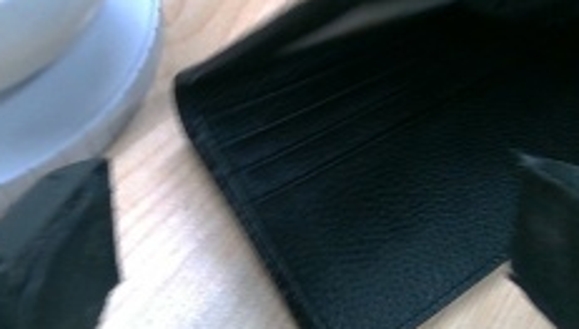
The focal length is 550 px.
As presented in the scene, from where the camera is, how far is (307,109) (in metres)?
0.188

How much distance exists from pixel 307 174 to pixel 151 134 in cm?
5.7

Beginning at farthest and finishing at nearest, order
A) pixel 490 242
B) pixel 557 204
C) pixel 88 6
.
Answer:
pixel 490 242 > pixel 88 6 > pixel 557 204

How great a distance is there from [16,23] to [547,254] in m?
0.123

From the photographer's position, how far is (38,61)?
14.6cm

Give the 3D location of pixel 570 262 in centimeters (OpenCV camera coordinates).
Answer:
(4.2, 1.5, 8.4)

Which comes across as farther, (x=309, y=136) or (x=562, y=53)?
(x=562, y=53)

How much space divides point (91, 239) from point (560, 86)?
0.191m

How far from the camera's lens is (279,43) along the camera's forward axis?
0.500 ft

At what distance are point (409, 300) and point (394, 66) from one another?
86 mm

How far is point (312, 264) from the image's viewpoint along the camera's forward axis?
16.2 centimetres

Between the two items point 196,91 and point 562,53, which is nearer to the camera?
point 196,91

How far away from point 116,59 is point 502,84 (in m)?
0.142

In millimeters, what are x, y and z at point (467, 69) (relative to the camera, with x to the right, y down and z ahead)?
(67, -36, 208)

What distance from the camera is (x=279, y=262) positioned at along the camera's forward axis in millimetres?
161

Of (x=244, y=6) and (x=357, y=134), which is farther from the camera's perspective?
(x=244, y=6)

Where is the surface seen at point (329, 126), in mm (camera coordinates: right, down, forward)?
(13, -13, 187)

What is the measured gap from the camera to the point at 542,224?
9.0 centimetres

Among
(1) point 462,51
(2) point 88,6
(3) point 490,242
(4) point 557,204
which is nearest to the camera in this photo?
(4) point 557,204

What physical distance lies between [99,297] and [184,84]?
10.2cm

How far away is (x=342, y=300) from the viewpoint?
159mm

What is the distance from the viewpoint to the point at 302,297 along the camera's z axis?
15.8 centimetres

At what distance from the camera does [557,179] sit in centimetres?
8.7
